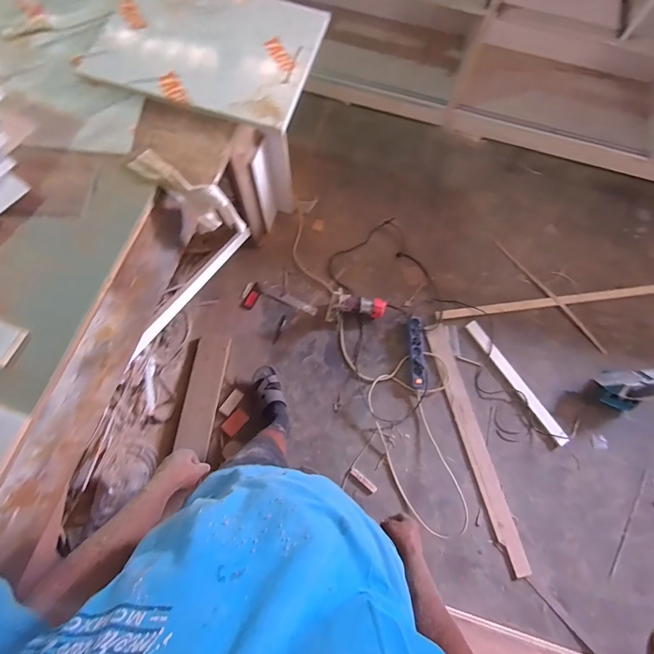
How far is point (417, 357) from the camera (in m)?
1.45
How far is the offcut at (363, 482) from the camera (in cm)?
136.7
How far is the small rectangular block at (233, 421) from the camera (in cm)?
142.3
